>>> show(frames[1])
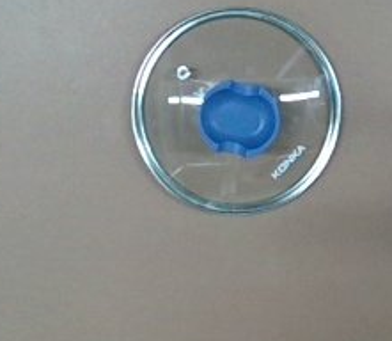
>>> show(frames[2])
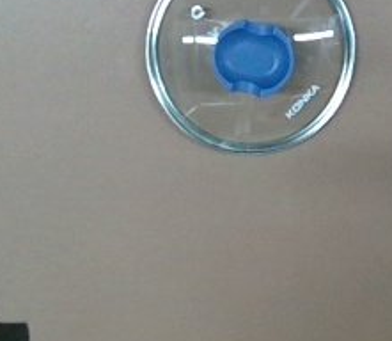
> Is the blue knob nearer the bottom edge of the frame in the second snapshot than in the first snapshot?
No.
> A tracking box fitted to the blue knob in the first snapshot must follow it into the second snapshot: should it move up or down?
Up.
